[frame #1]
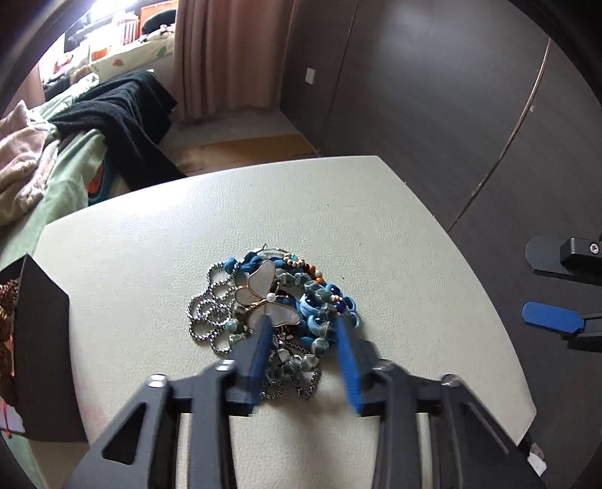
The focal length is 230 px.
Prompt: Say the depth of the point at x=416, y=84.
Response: 45.5 cm

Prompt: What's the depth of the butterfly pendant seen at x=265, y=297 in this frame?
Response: 12.6 cm

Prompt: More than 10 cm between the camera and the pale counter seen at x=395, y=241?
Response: Yes

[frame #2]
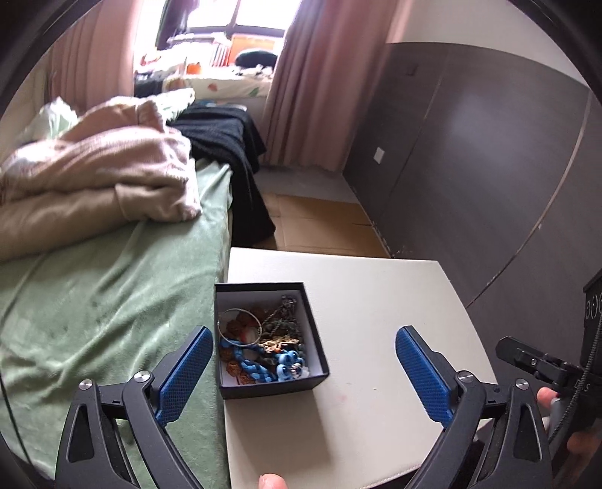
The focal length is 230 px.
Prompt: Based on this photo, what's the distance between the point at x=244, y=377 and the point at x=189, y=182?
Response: 40.6 cm

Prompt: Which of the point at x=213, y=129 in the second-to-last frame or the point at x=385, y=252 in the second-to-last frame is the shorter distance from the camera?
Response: The point at x=385, y=252 in the second-to-last frame

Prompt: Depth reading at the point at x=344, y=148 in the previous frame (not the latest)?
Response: 87.6 cm

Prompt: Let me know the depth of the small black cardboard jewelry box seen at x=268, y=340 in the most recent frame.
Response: 24.4 cm

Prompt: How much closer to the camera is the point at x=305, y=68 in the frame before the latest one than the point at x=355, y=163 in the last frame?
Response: 62.8 cm

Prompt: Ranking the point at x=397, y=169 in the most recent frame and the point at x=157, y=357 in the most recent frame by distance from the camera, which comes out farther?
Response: The point at x=397, y=169 in the most recent frame

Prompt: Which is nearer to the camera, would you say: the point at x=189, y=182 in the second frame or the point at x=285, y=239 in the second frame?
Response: The point at x=189, y=182 in the second frame

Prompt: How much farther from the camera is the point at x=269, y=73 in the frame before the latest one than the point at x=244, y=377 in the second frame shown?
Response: 86.5 cm

